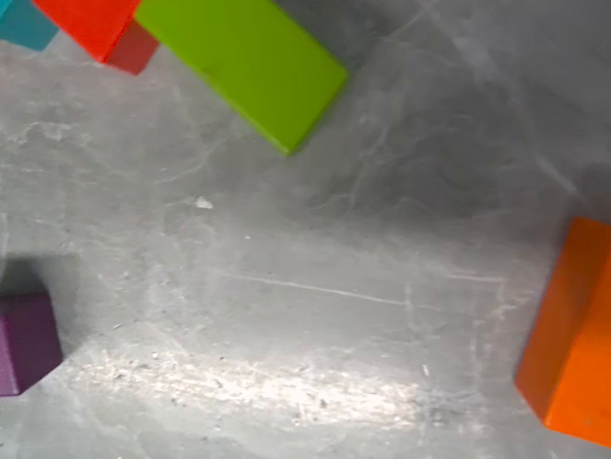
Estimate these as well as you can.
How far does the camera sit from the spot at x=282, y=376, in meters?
0.193 m
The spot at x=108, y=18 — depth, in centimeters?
14.9 cm
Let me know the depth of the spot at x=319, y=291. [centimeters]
18.8 cm
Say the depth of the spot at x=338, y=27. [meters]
0.177 m
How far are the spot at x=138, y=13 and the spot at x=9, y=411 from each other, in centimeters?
16.5 cm
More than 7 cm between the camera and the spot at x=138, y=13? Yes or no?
yes
